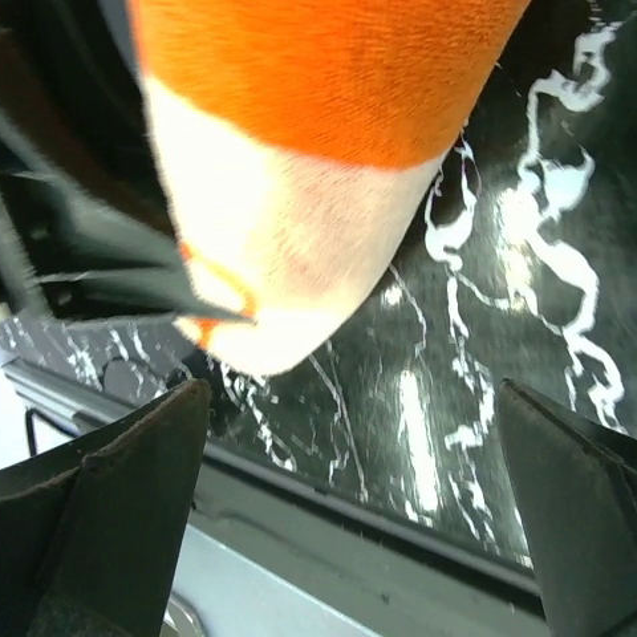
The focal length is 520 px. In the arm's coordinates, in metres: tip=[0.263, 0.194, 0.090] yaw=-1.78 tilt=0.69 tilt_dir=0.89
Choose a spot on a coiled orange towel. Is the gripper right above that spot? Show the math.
Coiled orange towel: at (270, 202)
Where the gripper would land: (474, 281)
Offset right in the image ≈ -0.030 m
Offset up in the image ≈ 0.049 m
Image right, in the arm's axes = (cos(yaw), sin(yaw)) = (cos(-1.78), sin(-1.78)) = (-0.208, -0.978)
Image up, in the arm's axes = (-sin(yaw), cos(yaw)) = (0.978, -0.208)
Move = offset right · image right + offset up · image up = -0.030 · (-0.208, -0.978) + 0.049 · (0.978, -0.208) = (0.054, 0.019) m
Goal = tip + move = (0.263, 0.194) + (0.054, 0.019) = (0.317, 0.213) m
Distance to move = √(0.054² + 0.019²) = 0.057 m
Lined up (within 0.02 m)? 0.057 ≥ 0.02, so no
